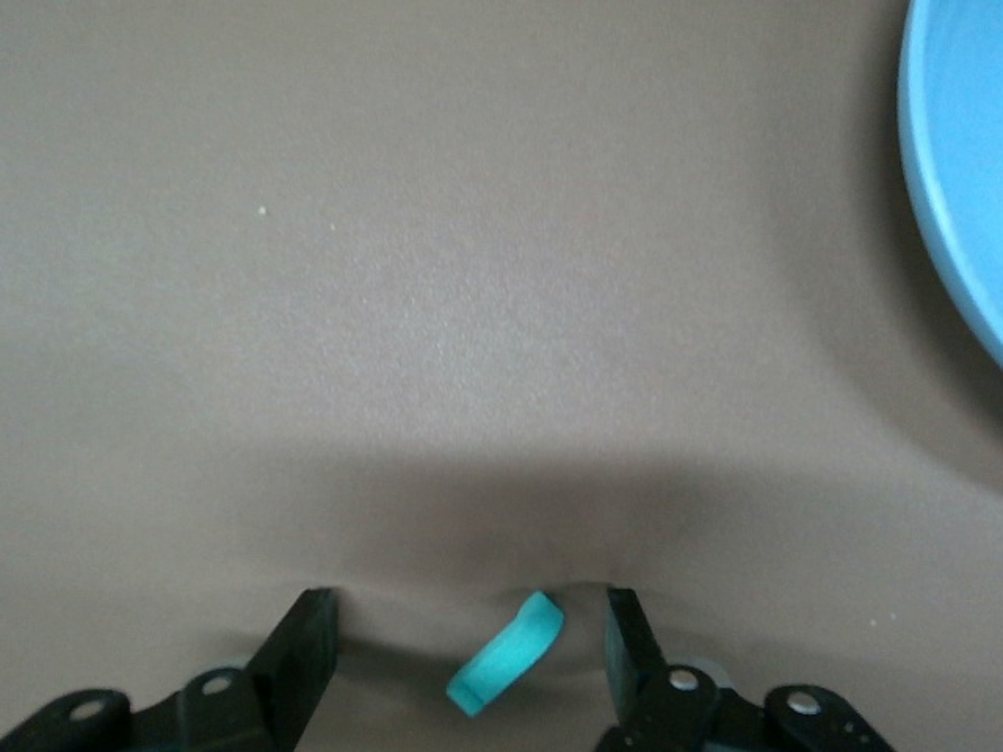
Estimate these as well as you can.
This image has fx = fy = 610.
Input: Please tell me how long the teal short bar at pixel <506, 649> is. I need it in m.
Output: 0.033 m
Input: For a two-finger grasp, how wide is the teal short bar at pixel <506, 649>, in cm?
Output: 1.1 cm
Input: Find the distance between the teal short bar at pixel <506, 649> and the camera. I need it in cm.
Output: 14.1 cm
